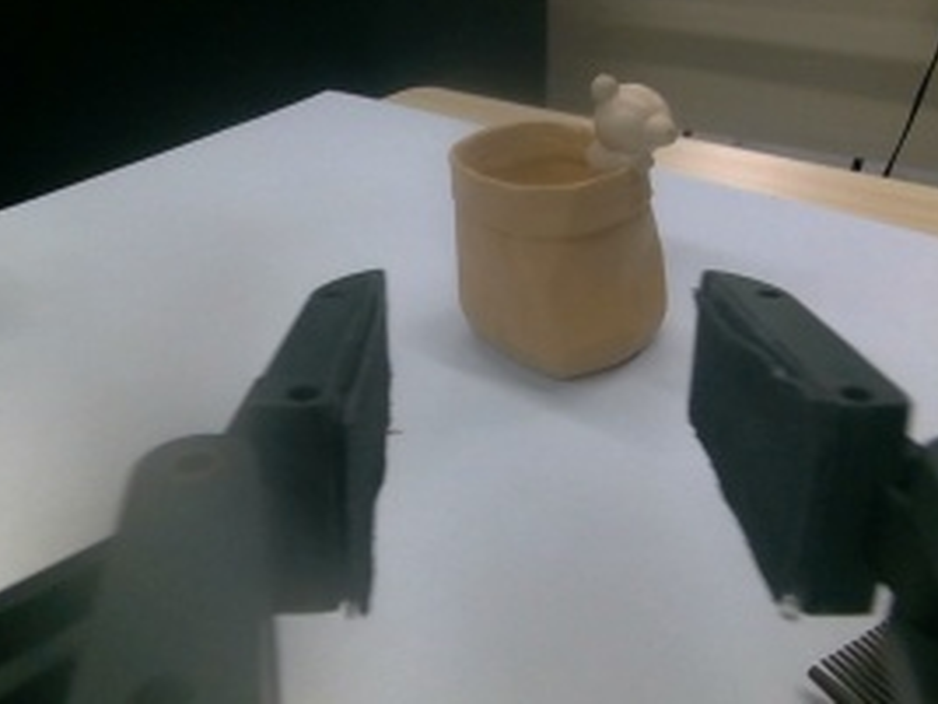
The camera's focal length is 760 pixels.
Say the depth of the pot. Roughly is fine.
267 mm.
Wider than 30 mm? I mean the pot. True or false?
True.
